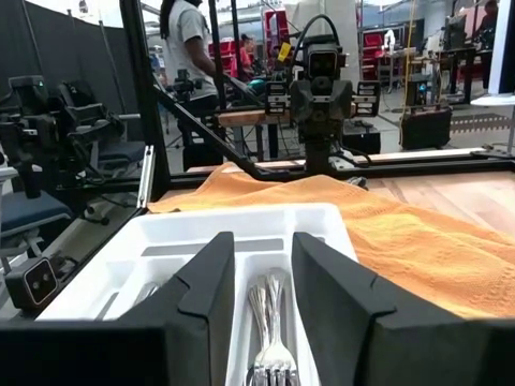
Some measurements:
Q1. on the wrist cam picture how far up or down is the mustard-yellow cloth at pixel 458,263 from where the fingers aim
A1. Offset is 0.145 metres down.

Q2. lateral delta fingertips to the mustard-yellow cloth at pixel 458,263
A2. Roughly 0.232 metres to the right.

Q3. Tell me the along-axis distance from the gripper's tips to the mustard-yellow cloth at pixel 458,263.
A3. Approximately 0.222 metres.

